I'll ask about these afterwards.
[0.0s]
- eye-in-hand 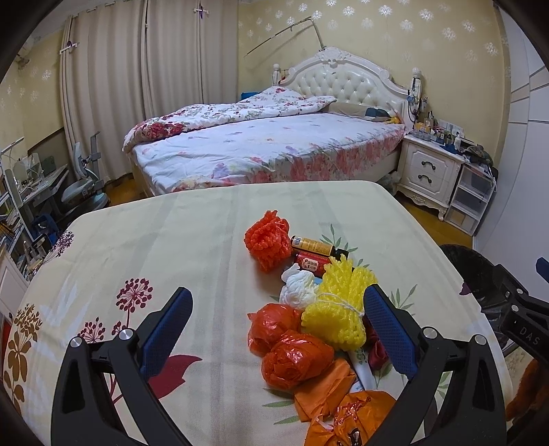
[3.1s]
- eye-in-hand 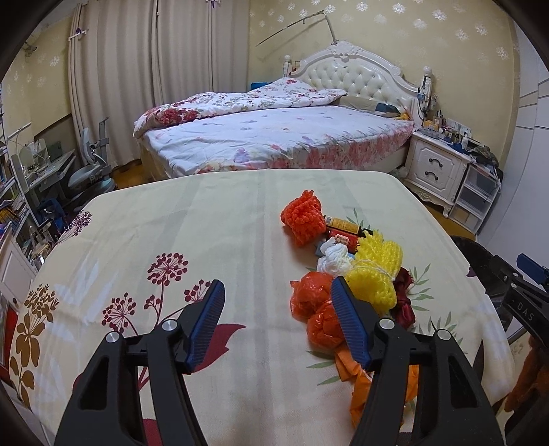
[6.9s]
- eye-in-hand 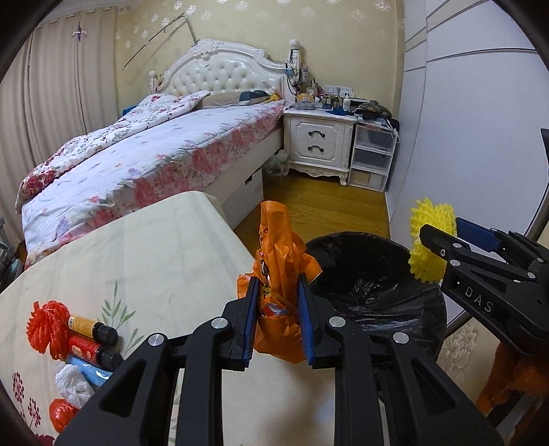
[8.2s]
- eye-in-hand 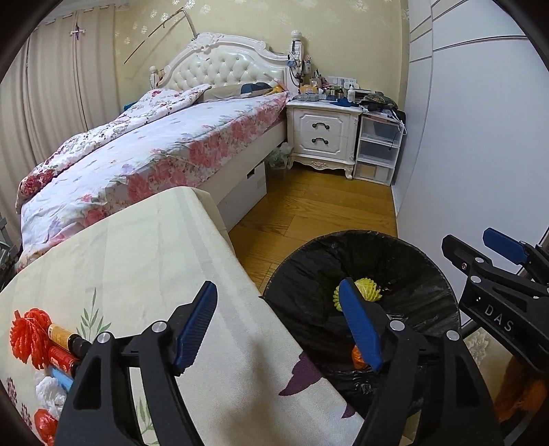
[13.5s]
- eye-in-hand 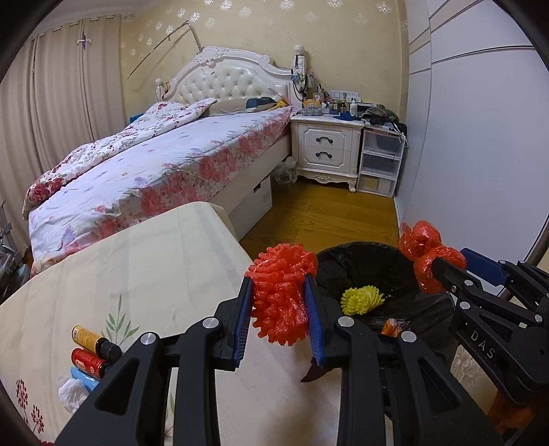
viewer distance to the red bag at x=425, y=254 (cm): 15.2
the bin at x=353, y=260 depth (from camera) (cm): 35.0
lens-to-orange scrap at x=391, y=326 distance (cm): 24.3
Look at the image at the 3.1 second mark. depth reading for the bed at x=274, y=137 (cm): 67.7
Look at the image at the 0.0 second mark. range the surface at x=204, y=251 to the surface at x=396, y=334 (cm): 24.7
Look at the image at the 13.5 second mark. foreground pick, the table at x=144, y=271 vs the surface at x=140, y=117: table at x=144, y=271
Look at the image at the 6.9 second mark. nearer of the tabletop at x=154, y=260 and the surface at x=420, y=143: tabletop at x=154, y=260
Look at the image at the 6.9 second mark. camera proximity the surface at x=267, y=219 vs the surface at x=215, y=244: surface at x=267, y=219
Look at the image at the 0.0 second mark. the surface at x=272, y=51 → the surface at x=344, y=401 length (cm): 332.0
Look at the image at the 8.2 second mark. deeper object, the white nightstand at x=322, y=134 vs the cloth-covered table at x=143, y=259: white nightstand
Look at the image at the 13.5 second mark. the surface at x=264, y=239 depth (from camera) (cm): 120.6
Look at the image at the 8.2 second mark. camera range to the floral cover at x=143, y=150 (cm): 56.3
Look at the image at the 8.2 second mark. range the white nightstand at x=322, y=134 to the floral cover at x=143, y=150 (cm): 119.6
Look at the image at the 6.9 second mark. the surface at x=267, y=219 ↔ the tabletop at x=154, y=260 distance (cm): 18.8
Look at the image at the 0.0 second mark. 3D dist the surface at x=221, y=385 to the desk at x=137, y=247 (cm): 24.1
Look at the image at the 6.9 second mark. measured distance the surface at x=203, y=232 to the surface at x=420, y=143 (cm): 103.6
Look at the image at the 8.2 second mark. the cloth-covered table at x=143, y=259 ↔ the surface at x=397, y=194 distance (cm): 146.7
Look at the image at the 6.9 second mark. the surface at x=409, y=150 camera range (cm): 98.1
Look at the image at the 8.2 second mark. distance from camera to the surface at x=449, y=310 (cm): 19.7
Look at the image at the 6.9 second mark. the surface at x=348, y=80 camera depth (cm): 140.0
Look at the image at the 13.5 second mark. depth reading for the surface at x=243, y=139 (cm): 93.4
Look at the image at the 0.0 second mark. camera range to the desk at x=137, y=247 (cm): 27.3
